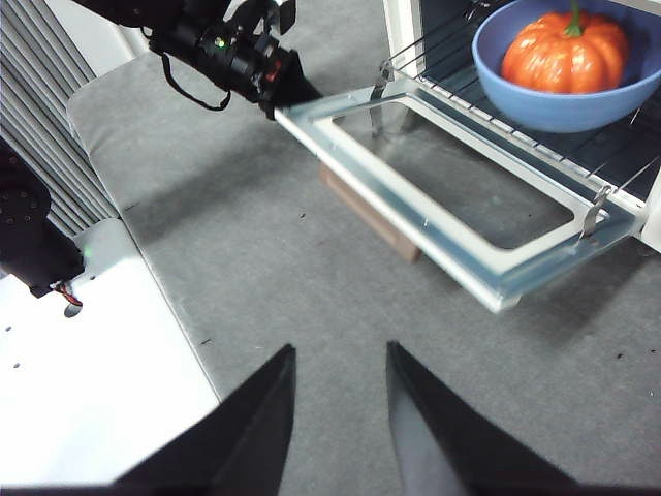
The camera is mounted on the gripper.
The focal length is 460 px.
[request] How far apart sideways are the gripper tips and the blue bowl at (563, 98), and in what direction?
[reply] It comes to 0.139 m right.
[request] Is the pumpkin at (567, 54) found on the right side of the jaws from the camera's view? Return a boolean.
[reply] true
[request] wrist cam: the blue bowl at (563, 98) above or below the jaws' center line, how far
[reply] That's 0.053 m up, gripper frame.
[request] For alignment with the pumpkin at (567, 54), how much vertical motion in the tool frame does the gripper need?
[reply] Should be 0.079 m up.
